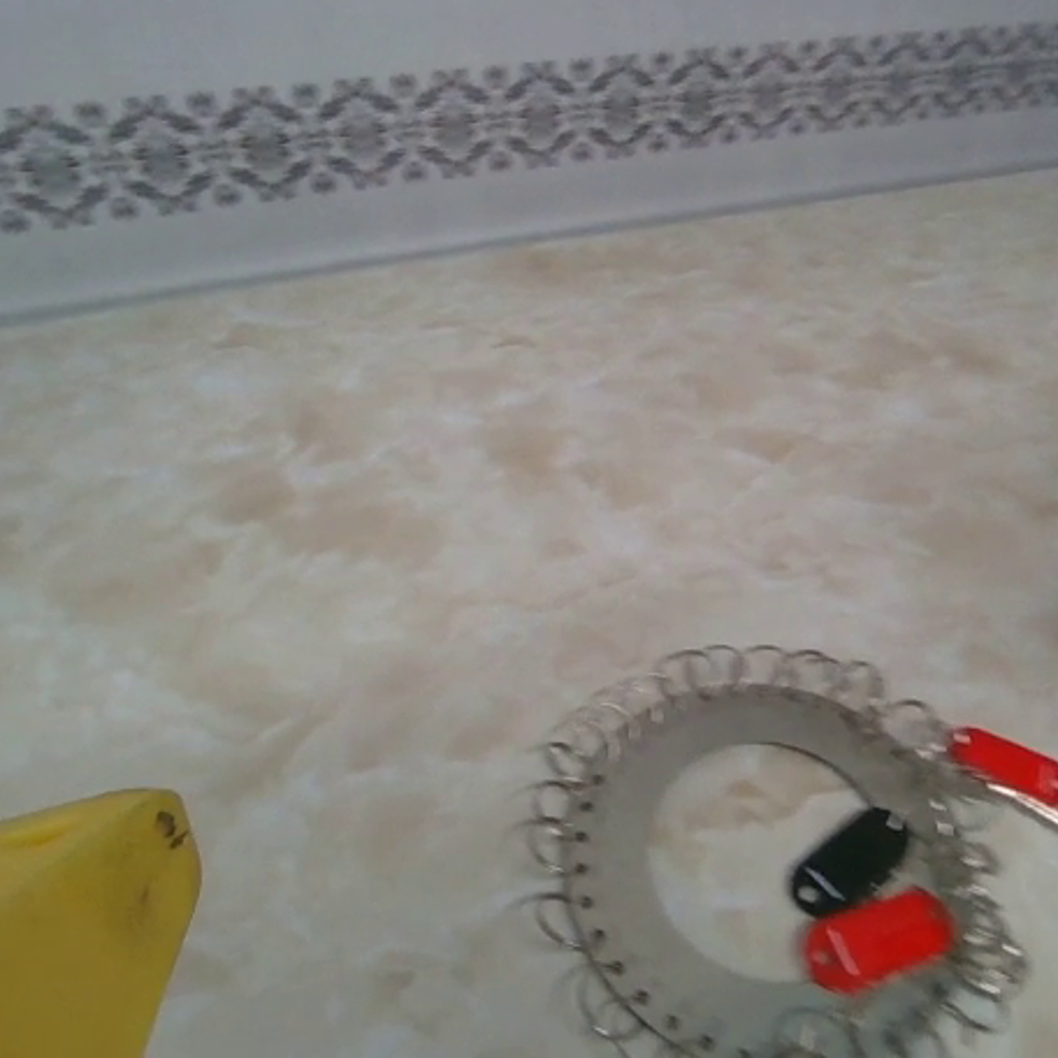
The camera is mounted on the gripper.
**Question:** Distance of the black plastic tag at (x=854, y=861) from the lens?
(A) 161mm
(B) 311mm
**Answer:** B

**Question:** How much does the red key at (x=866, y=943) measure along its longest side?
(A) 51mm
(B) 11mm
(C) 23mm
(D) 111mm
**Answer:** A

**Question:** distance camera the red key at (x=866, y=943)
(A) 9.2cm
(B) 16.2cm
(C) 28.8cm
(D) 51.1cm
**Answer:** C

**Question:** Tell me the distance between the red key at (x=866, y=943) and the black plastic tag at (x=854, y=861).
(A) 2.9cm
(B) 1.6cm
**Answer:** A

